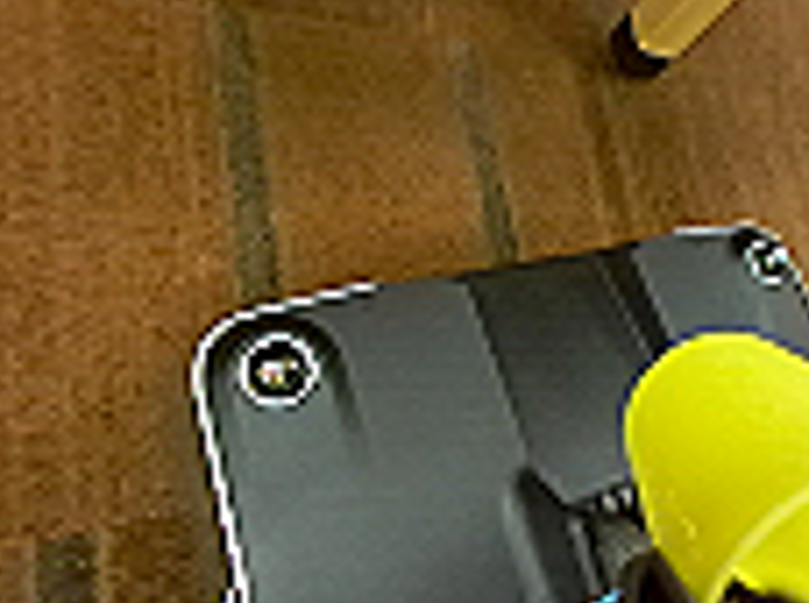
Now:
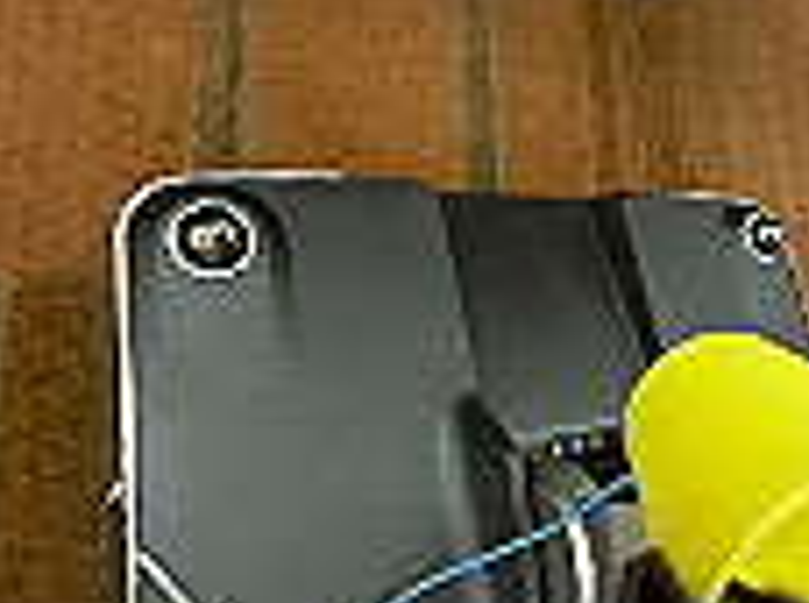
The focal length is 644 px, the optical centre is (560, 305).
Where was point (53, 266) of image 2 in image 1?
[143, 511]
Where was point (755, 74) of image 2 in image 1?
[757, 134]
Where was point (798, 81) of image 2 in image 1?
[799, 129]
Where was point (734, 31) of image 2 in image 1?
[730, 95]
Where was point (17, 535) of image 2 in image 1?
out of view
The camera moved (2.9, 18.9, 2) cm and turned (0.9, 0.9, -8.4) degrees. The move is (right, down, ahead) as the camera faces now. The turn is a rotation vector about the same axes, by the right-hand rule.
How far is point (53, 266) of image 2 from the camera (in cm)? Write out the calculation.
In image 1: (143, 511)
Lens distortion: small
With the camera's turn undone = (143, 511) rotated by (-0.9, -0.9, 8.4) degrees = (100, 459)
Disparity in y = 459 - 266 = 193 px
Pixels from centre = 459 - 305 = 154 px
Depth = (focal length * move down - pixels from centre * move ahead) / disparity = (644 * 18.9 - 154 * 2) / 193 = (12171.6 - 308) / 193 = 11863.6 / 193 = 61.5 cm
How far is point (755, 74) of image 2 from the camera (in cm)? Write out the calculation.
In image 1: (757, 134)
Lens distortion: small
With the camera's turn undone = (757, 134) rotated by (-0.9, -0.9, 8.4) degrees = (767, 175)
Disparity in y = 175 - 74 = 101 px
Pixels from centre = 175 - 305 = -130 px
Depth = (focal length * move down - pixels from centre * move ahead) / disparity = (644 * 18.9 - (-130) * 2) / 101 = (12171.6 - (-260)) / 101 = 12431.6 / 101 = 123.1 cm
